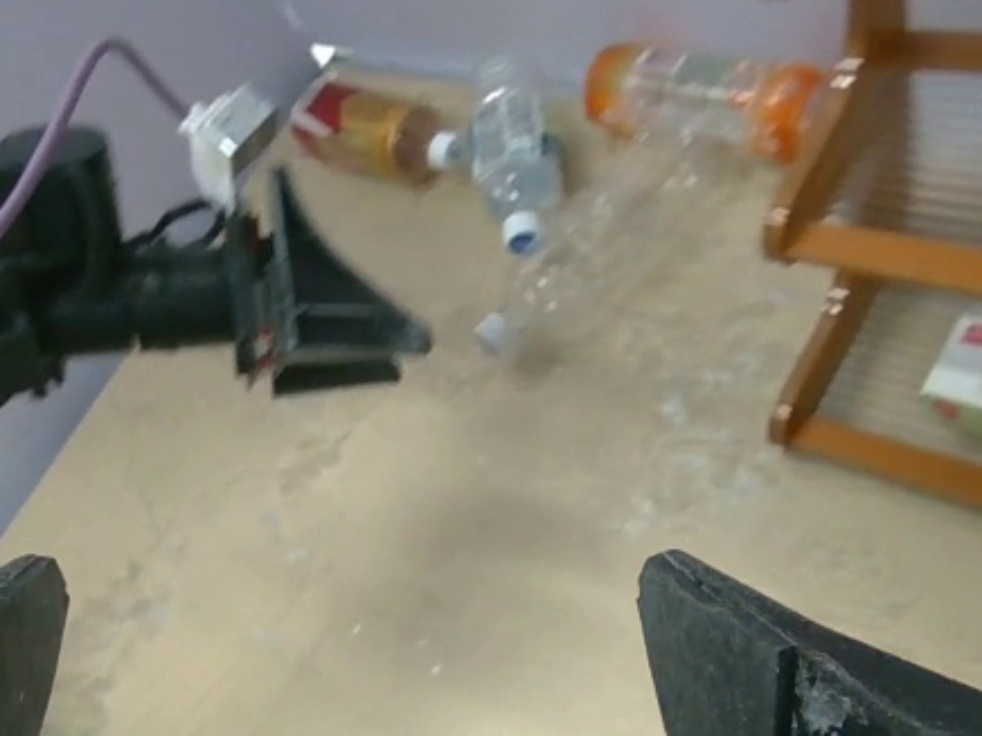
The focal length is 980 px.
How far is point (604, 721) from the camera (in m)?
0.582
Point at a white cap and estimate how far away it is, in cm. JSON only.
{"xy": [523, 223], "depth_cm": 72.6}
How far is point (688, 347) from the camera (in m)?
0.666
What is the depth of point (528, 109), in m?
0.761
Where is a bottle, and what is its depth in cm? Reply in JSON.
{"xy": [372, 133], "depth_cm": 84.0}
